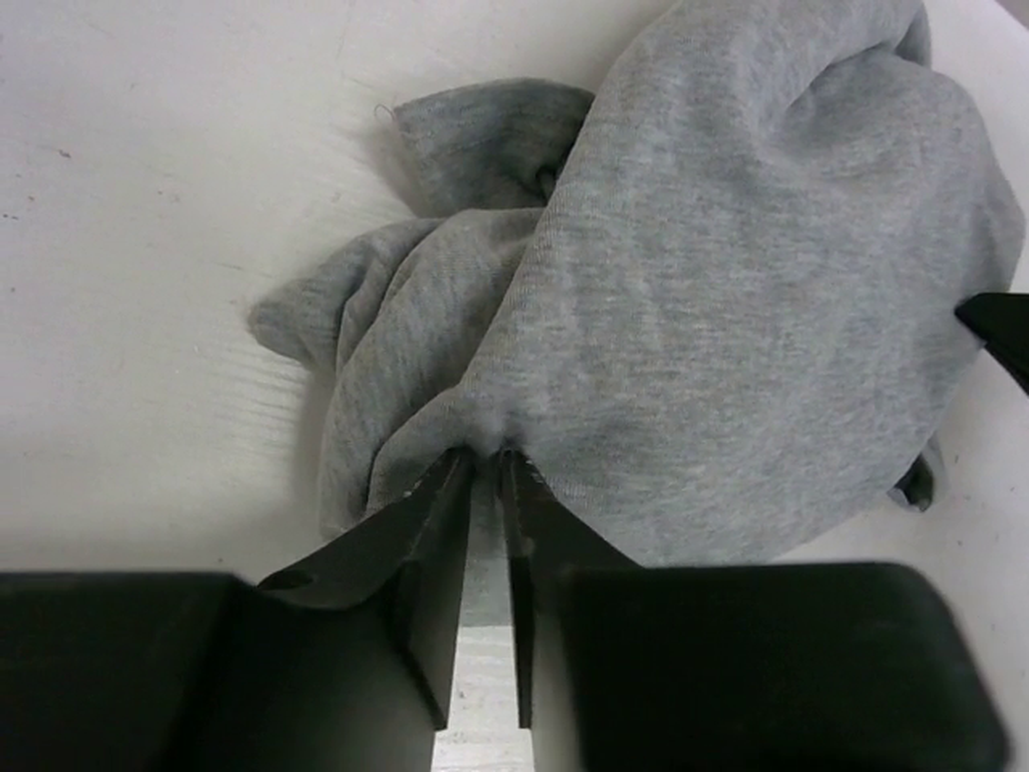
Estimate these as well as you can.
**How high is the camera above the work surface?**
16.6 centimeters.

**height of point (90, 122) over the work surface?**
0.0 centimeters.

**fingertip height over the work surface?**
3.0 centimeters.

